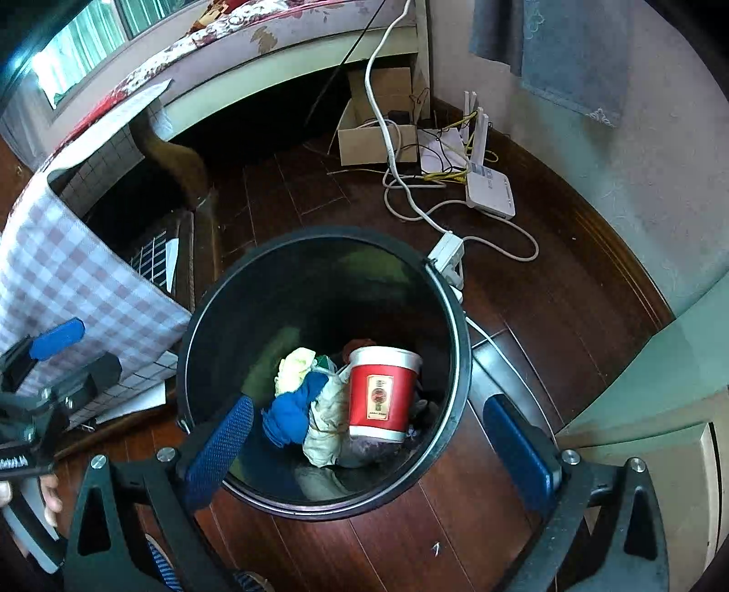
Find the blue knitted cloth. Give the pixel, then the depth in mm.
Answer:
(289, 412), 293 mm

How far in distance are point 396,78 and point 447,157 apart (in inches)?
13.44

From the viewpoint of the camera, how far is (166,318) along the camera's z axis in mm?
234

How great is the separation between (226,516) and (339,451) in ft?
0.95

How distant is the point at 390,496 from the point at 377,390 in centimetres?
11.1

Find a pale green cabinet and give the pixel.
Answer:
[660, 387]

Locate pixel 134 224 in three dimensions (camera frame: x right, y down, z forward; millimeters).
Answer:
(-665, -257, 567)

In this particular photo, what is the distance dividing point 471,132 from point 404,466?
2.669 feet

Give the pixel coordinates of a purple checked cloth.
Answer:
(59, 273)

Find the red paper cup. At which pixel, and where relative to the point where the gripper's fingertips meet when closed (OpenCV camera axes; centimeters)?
[380, 394], offset (1.2, 3.5, 11.6)

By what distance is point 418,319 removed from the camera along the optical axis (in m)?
0.27

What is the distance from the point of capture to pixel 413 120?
58.1 centimetres

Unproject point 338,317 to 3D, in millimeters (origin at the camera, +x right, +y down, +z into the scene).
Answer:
(-37, 4, 370)

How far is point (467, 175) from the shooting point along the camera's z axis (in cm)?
52.8

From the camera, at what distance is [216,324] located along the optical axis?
24.8 centimetres

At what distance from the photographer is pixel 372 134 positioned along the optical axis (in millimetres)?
579

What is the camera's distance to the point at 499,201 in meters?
0.52

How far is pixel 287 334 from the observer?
13.86 inches

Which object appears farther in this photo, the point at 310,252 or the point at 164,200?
the point at 164,200

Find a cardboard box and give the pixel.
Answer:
(377, 132)

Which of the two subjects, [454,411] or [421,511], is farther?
[421,511]

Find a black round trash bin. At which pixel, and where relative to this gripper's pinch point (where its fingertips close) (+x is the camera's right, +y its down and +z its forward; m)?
[458, 364], offset (0.058, -0.004, 0.044)

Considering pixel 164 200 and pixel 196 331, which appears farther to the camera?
pixel 164 200
